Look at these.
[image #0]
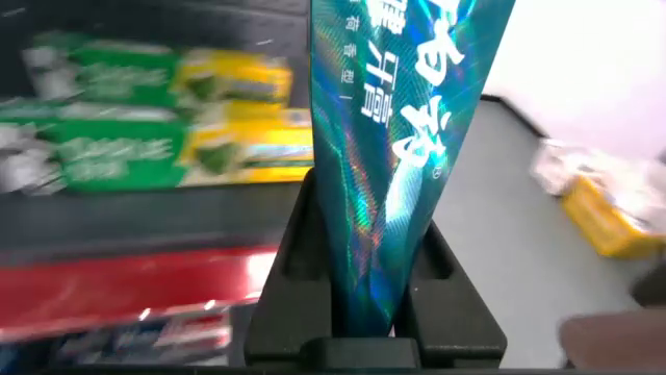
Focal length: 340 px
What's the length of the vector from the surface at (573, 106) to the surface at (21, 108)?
Approx. 2.57 m
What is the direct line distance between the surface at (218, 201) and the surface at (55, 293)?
Approx. 0.10 m
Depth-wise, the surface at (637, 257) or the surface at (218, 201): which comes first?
The surface at (218, 201)
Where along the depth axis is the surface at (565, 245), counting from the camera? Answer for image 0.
Approx. 1.60 m
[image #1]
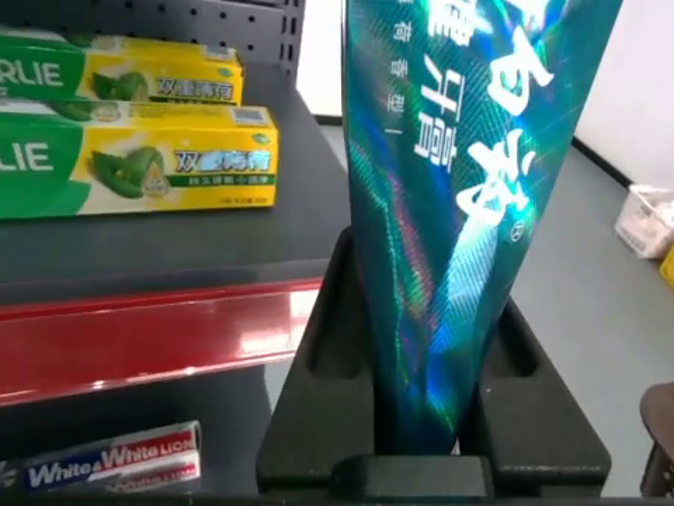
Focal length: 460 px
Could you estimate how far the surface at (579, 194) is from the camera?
Approx. 2.16 m
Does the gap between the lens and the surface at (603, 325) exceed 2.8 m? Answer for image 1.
Nope
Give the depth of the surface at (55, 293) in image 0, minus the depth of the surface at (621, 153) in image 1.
-2.08 m
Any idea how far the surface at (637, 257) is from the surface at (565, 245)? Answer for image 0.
Approx. 0.31 m
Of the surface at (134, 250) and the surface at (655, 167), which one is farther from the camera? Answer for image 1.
The surface at (655, 167)
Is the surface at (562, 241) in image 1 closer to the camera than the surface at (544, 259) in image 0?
Nope
